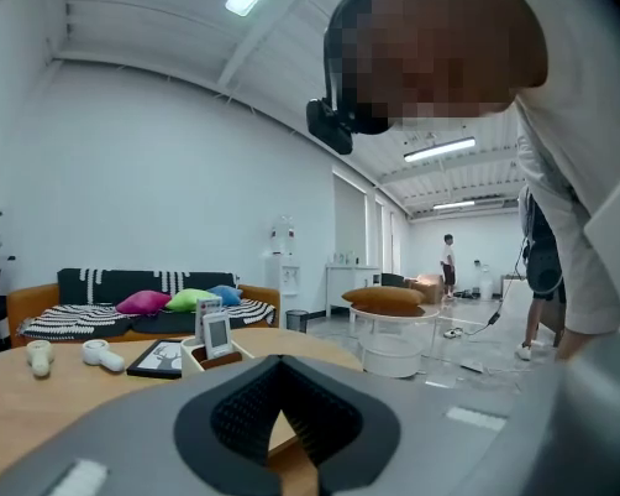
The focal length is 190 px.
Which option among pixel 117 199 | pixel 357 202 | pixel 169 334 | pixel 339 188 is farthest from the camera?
pixel 357 202

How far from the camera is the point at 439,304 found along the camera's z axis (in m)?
3.85

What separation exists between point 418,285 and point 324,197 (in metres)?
3.09

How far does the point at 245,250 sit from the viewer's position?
1870 millimetres

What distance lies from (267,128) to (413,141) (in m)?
2.44

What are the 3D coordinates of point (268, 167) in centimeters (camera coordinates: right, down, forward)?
(-49.0, -100.8, 220.1)

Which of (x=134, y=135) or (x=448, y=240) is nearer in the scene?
(x=134, y=135)

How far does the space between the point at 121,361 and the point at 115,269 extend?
52.68 inches

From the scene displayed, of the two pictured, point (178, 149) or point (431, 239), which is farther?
point (431, 239)

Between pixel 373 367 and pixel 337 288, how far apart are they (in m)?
1.58

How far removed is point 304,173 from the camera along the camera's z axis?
2665 millimetres

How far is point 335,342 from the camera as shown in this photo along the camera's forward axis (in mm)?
1763

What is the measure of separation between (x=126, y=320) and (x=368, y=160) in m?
4.24

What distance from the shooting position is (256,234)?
198.9cm

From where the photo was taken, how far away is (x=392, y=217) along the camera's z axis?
5472 millimetres

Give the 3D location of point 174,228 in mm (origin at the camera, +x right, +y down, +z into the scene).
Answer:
(-1171, -197, 1374)

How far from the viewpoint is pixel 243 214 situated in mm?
1902

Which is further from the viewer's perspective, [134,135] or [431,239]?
[431,239]

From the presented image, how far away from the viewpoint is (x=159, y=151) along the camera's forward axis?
1.30 meters

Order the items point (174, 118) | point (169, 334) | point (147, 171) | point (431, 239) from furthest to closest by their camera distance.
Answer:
1. point (431, 239)
2. point (174, 118)
3. point (147, 171)
4. point (169, 334)

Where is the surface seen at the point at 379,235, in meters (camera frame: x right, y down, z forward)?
(1.801, -0.330, 4.783)

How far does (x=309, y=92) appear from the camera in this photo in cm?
202.9

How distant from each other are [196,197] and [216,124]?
0.93 meters
